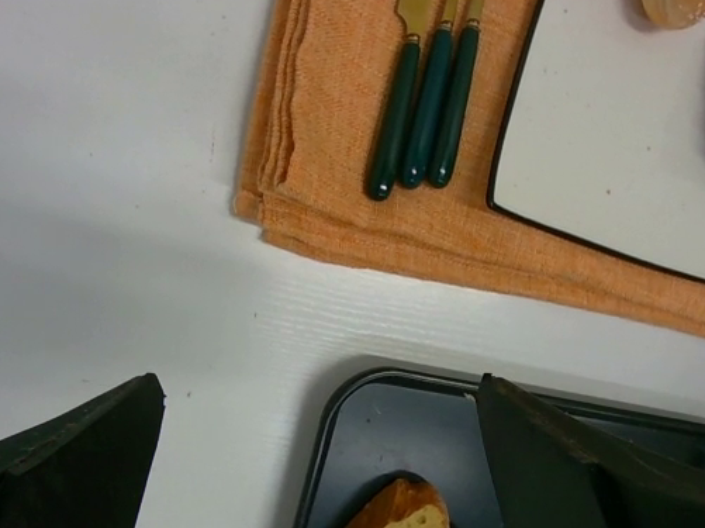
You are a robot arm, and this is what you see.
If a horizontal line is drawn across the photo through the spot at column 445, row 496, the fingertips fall above it.
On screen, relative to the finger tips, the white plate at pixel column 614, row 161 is higher.
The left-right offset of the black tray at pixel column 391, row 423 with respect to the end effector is 38 millimeters to the right.
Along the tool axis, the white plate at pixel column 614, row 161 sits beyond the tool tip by 195 millimeters.
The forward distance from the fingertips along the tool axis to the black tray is 87 millimeters.
